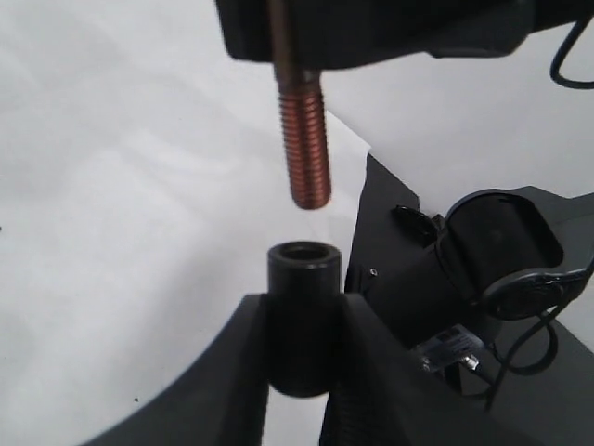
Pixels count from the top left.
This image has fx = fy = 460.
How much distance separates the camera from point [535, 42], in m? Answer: Approximately 0.566 metres.
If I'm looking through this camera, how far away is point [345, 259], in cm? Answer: Approximately 45.5 centimetres.
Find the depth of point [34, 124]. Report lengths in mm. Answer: Approximately 312 millimetres.
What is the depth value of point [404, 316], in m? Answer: Approximately 0.384 metres.
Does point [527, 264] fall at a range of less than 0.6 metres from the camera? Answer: Yes.
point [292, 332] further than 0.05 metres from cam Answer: Yes.
